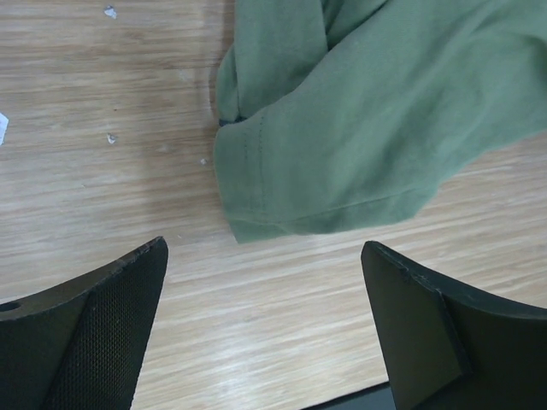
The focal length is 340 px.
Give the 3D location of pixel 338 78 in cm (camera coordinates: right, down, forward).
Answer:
(2.7, -5.5, 14.3)

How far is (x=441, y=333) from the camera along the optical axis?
0.271ft

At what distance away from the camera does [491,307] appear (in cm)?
7.4

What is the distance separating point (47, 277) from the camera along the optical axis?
17.1cm

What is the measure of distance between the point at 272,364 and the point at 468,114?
19.4 centimetres

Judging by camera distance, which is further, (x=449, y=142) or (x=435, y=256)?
(x=435, y=256)

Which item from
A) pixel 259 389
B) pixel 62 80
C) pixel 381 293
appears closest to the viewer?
pixel 381 293

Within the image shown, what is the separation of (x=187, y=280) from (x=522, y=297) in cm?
28.6

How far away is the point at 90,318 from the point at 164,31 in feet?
0.426

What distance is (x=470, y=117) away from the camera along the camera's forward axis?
163 millimetres

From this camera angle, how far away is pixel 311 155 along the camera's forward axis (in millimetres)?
151

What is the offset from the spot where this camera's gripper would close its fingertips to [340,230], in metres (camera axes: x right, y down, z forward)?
(0.036, -0.007, 0.018)

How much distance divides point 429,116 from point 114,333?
0.156 m

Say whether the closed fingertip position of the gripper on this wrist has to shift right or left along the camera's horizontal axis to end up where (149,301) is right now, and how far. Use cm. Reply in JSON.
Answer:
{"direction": "left", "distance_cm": 4.4}

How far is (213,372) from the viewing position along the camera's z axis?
0.219m

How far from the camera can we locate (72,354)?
0.251ft

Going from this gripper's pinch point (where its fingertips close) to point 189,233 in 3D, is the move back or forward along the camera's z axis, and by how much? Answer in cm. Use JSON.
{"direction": "forward", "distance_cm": 3.7}

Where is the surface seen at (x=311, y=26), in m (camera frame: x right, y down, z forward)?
(0.016, -0.079, 0.146)

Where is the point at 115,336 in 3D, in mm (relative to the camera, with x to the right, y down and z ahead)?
(-47, 38, 98)

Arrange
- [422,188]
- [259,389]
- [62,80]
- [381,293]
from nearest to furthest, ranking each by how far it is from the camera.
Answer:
[381,293] → [62,80] → [422,188] → [259,389]

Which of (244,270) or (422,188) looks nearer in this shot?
(422,188)

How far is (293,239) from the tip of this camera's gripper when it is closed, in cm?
5.9

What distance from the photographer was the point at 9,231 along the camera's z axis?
0.160m

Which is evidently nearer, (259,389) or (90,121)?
(90,121)

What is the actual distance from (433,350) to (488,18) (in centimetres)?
14.2

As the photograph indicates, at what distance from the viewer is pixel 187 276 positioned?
19.3 centimetres

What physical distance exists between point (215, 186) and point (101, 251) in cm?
6.9
